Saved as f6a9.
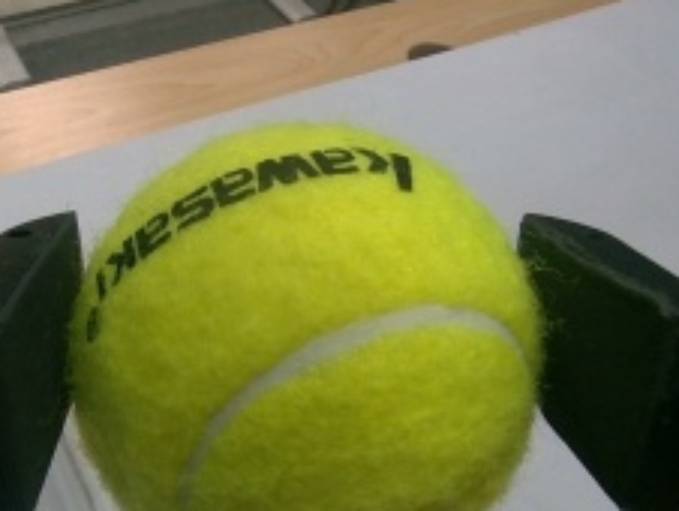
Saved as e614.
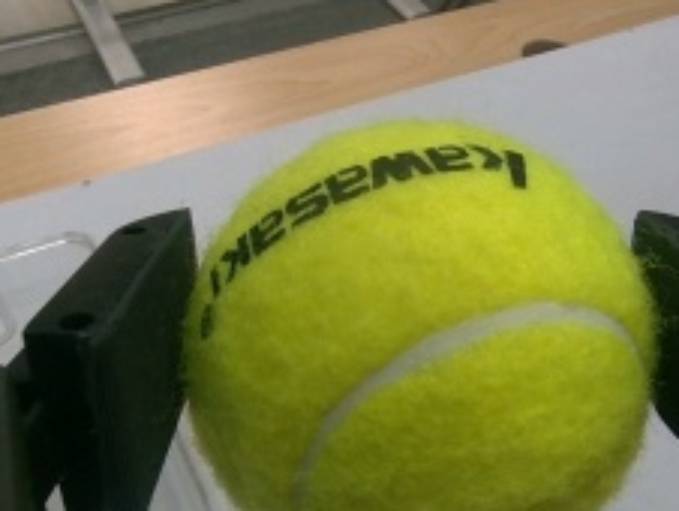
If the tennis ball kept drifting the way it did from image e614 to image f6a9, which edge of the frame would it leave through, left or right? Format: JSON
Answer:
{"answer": "left"}
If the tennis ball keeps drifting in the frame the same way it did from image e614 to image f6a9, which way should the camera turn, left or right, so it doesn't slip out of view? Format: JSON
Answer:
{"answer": "left"}
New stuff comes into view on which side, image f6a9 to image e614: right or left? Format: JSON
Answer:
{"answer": "left"}
